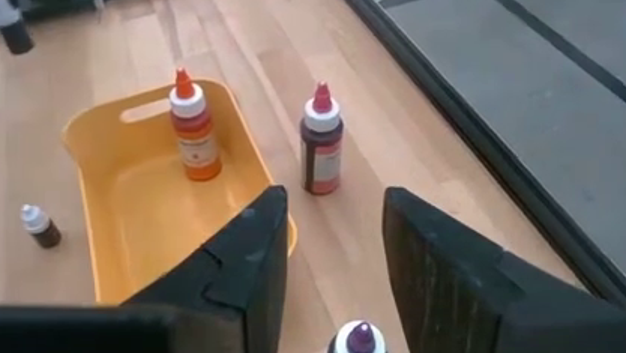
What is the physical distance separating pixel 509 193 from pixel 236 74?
1.023ft

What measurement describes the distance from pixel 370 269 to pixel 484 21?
188.6cm

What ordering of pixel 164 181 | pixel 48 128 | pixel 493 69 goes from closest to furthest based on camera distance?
pixel 164 181 → pixel 48 128 → pixel 493 69

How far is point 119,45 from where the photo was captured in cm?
58.1

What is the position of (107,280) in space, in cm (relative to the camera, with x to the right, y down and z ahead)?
(-14.6, 7.3, 34.4)

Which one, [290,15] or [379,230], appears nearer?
[379,230]

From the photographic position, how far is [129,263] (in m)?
0.397

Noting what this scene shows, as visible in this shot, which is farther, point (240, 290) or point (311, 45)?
point (311, 45)

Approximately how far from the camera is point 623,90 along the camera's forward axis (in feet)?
5.725

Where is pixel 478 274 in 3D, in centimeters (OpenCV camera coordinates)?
(2.3, 1.3, 7.1)

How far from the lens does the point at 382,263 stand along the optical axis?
409 millimetres

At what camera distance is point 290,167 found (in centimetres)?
46.8

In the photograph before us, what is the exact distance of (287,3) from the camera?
639 mm

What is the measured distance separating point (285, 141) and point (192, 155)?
103 millimetres

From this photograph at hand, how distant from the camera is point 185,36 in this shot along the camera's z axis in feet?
1.946

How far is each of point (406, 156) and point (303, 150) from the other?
11.8cm

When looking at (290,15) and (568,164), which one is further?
(568,164)

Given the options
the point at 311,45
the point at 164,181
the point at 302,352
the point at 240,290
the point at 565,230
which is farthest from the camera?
the point at 311,45

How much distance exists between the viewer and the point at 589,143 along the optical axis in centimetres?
159.7

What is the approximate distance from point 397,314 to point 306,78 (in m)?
0.279

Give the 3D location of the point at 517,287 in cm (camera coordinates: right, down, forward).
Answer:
(2.7, 1.4, 6.7)

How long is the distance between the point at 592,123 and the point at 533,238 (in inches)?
56.79

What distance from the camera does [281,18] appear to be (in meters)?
0.620
